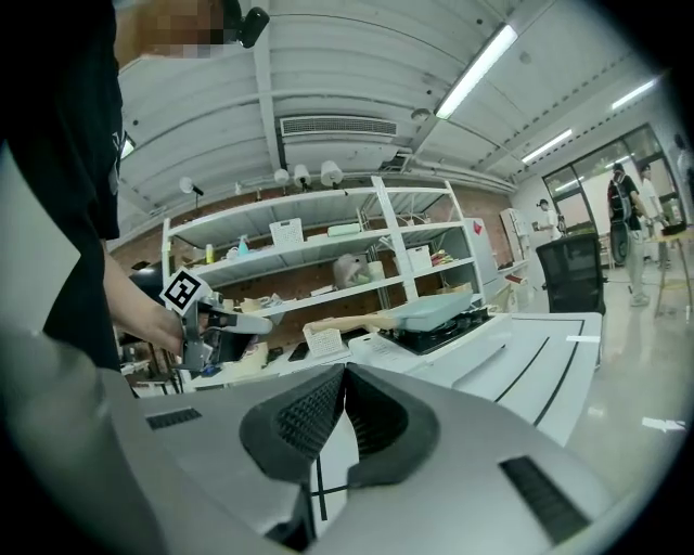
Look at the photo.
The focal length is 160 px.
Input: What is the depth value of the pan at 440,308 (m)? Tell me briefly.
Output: The pan at 440,308 lies at roughly 0.29 meters from the camera.
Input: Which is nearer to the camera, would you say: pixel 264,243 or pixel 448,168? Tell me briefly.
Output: Of pixel 264,243 and pixel 448,168, the camera is closer to pixel 264,243.
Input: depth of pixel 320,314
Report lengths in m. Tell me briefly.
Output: Pixel 320,314 lies at roughly 1.79 meters from the camera.
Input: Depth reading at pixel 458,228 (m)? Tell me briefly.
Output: The estimated depth of pixel 458,228 from the camera is 1.75 meters.
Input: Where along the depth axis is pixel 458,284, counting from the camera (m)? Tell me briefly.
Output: The estimated depth of pixel 458,284 from the camera is 1.92 meters.
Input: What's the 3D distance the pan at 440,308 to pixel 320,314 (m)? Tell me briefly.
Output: Pixel 320,314 lies at a distance from the pan at 440,308 of about 1.60 meters.
